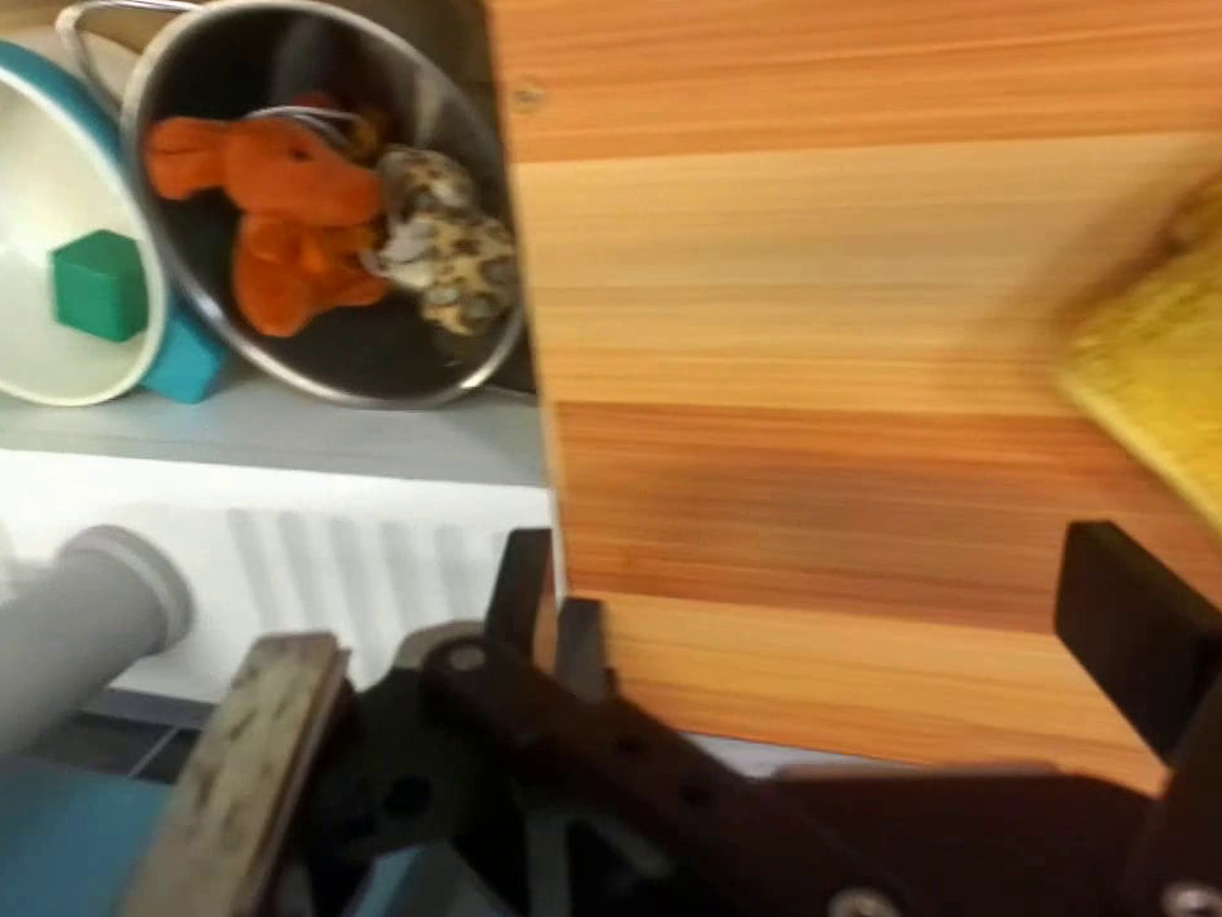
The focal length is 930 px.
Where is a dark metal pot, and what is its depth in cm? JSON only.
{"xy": [365, 371], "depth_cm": 30.7}
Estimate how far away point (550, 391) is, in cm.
24.1
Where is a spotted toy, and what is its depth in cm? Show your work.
Position in the image: (455, 256)
Edges: (377, 166), (493, 323)
Size in pixels = sqrt((493 - 377)^2 + (323 - 166)^2) = 195 px
Physical size ≈ 6.0 cm
Depth = focal length * physical size / size in pixels = 930 * 6.0 / 195 = 28.6 cm
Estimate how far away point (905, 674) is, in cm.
24.9
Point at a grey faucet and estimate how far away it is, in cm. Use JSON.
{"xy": [59, 637], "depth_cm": 28.0}
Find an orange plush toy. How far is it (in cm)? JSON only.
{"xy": [288, 178], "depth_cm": 27.9}
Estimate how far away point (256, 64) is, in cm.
28.3
